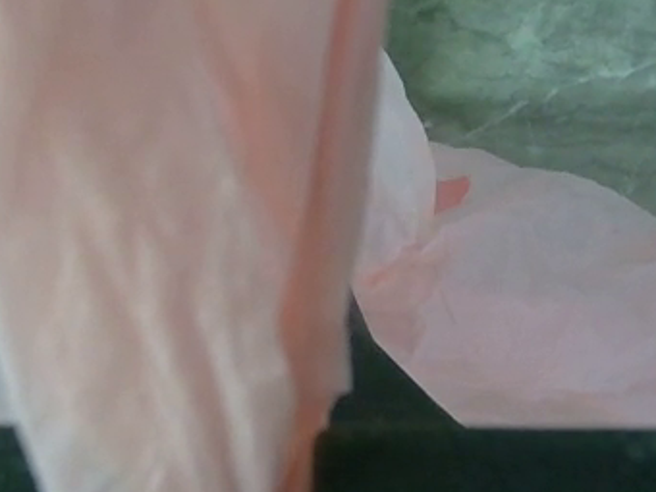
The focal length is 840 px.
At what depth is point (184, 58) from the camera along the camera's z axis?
68 millimetres

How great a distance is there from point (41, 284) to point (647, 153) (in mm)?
326

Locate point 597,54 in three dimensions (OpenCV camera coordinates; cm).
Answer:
(11.6, -8.2, 35.3)

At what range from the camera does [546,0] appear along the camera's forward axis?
360 mm

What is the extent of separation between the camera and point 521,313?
36.0 centimetres

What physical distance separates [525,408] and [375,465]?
0.34m

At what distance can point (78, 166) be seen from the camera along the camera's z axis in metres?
0.06

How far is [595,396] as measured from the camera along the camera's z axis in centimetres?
34.7

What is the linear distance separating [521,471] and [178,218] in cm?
3.9

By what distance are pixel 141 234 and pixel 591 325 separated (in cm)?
31.3

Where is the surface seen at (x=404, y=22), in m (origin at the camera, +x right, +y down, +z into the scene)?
(0.036, -0.107, 0.391)

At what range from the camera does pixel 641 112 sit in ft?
1.14

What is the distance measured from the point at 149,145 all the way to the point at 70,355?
17 millimetres

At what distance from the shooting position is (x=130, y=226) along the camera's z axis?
6.4 centimetres

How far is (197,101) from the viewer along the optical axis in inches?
2.65

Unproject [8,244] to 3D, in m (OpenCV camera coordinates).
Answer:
(-0.024, 0.000, 0.063)

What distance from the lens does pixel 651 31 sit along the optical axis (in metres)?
0.34
